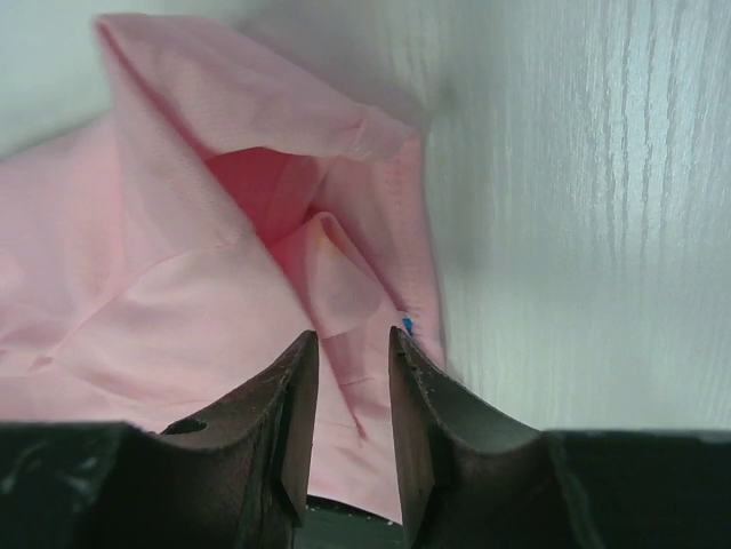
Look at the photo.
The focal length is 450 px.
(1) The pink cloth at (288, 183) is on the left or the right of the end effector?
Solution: left
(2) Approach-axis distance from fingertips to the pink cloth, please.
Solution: 1.6 inches
